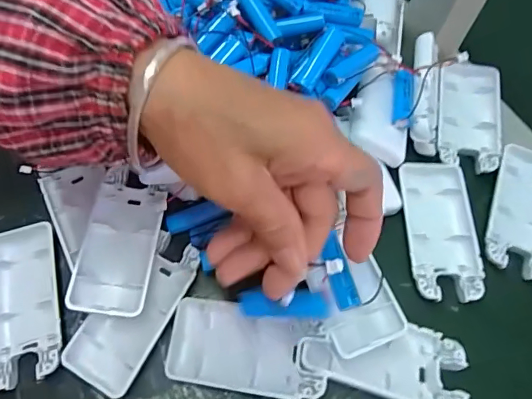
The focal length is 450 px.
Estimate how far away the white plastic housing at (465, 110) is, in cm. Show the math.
Opposite edges: (477, 64), (477, 173)
Real size ≈ 8.6 cm
Size in pixels = 173 - 64 = 109 px
Depth = focal length * real size / size in pixels = 450 * 8.6 / 109 = 35.5 cm
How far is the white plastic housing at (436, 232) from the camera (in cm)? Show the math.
Opposite edges: (440, 163), (461, 302)
Real size ≈ 9.7 cm
Size in pixels = sqrt((461 - 440)^2 + (302 - 163)^2) = 141 px
Depth = focal length * real size / size in pixels = 450 * 9.7 / 141 = 31.0 cm
